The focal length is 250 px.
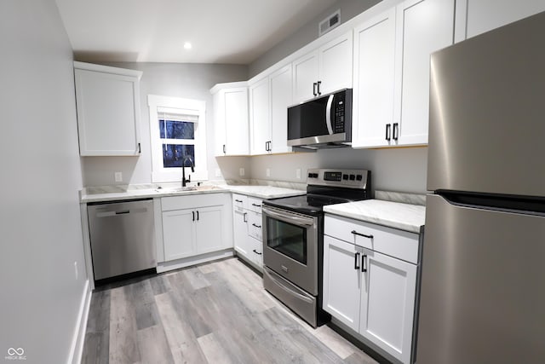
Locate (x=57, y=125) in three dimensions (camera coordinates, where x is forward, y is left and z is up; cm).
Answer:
(168, 146, 38)

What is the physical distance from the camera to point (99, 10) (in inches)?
84.0

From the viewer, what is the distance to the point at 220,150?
361 cm

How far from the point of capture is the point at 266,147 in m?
3.05

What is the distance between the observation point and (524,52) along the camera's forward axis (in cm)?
81

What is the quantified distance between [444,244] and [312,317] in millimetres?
1238

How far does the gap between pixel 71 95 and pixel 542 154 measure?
3293 mm

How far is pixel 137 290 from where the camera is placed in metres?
2.55

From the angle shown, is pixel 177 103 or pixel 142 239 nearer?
pixel 142 239

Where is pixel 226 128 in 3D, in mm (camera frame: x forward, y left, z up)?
(3480, 643, 757)

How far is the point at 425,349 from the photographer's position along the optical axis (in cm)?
117

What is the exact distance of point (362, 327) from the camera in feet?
5.30

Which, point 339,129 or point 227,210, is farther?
point 227,210

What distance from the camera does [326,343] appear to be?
1757mm

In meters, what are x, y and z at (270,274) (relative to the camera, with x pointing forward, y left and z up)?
(2.40, 0.02, -0.89)

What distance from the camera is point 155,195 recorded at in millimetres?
2832

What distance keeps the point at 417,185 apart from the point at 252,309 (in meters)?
1.70

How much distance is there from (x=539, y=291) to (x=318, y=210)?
46.2 inches

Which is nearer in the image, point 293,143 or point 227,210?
point 293,143

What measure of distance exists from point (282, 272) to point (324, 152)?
129cm

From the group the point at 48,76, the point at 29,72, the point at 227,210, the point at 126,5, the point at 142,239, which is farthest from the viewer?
the point at 227,210

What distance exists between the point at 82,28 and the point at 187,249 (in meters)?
2.53

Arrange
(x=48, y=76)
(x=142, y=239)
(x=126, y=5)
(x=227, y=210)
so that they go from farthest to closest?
(x=227, y=210) → (x=142, y=239) → (x=126, y=5) → (x=48, y=76)
